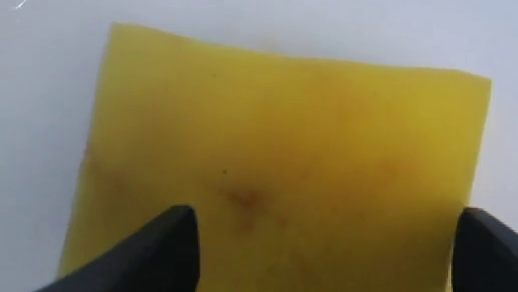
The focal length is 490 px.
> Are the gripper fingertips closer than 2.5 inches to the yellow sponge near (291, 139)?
Yes
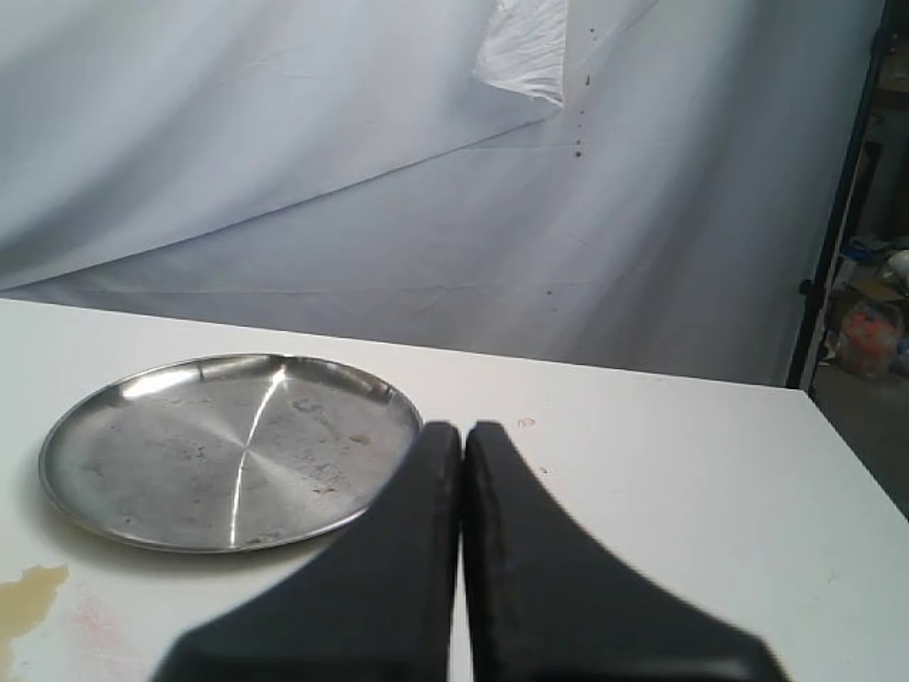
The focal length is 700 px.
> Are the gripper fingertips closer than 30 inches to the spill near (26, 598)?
Yes
